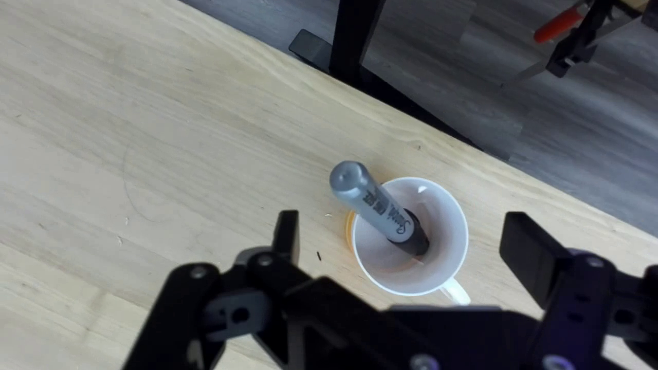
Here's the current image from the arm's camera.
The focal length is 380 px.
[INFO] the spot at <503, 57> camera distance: 1250 millimetres
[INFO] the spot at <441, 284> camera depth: 231 millimetres
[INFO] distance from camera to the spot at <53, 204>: 297 millimetres
